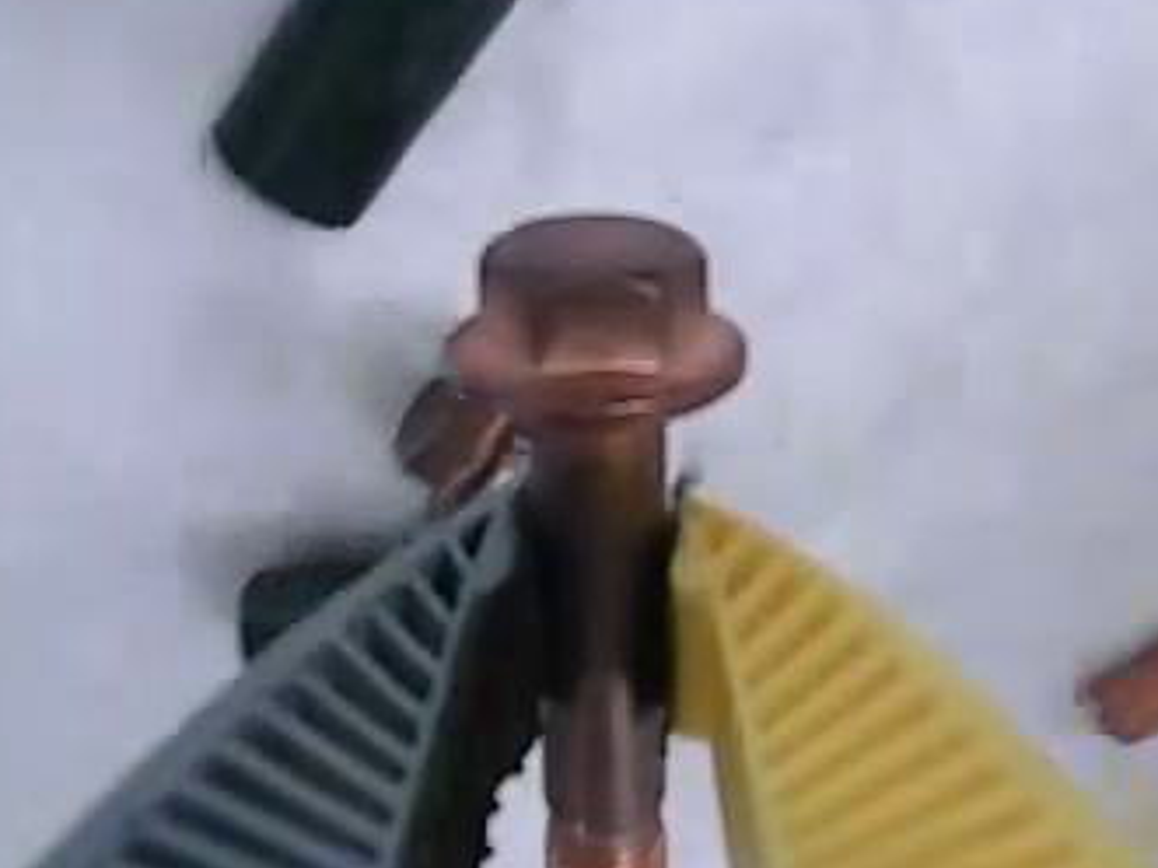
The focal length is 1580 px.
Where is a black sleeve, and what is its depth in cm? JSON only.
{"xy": [372, 43], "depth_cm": 15.4}
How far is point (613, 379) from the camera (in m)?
0.11
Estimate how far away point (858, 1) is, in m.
0.17
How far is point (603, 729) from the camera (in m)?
0.12
